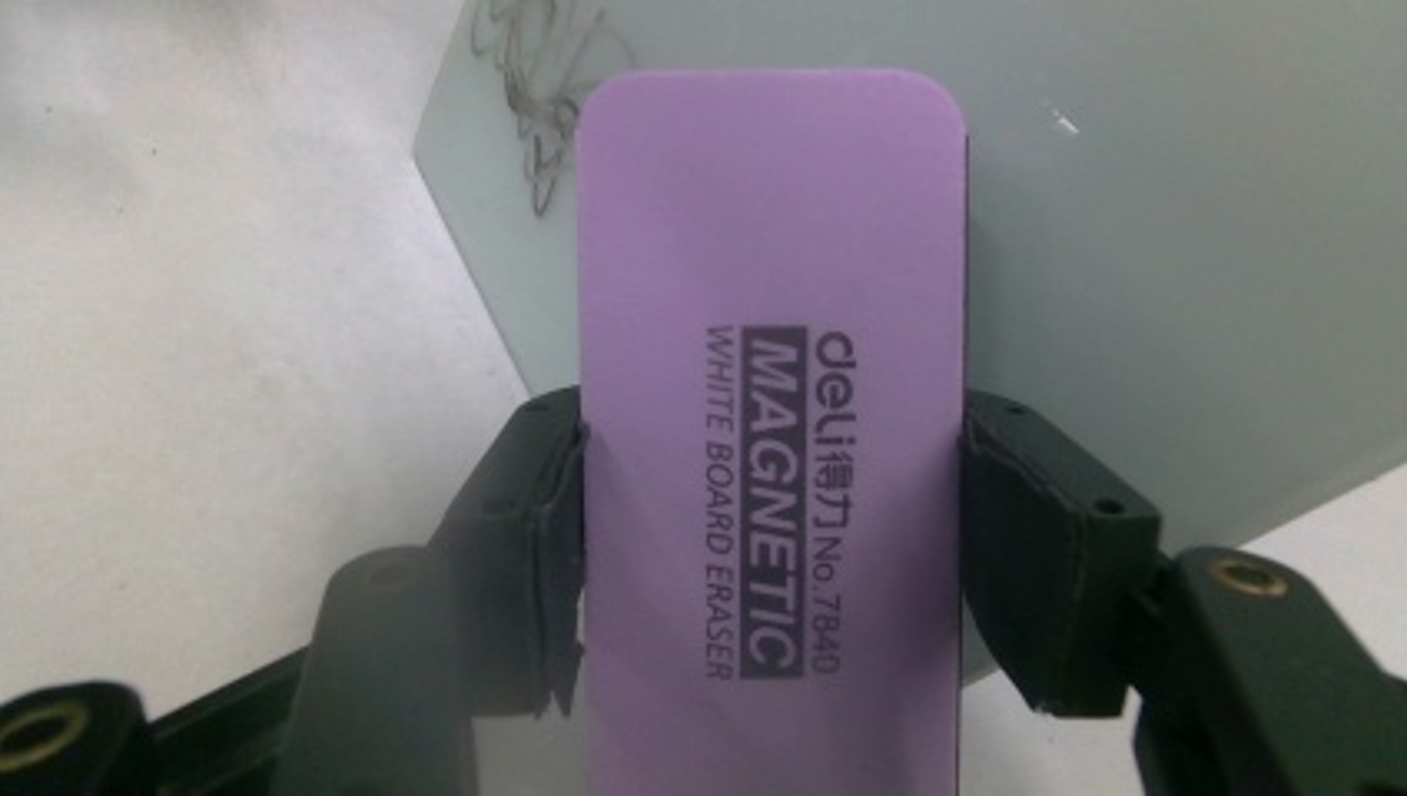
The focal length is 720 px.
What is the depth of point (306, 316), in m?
0.195
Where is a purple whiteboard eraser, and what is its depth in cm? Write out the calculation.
Location: (774, 180)
Edge pixels: (592, 432), (957, 432)
Size in the image = 957 - 592 = 365 px
True size ≈ 4.0 cm
Depth = focal length × true size / size in the image = 720 × 4.0 / 365 = 7.9 cm
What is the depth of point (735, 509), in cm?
8.0
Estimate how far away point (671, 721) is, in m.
0.080
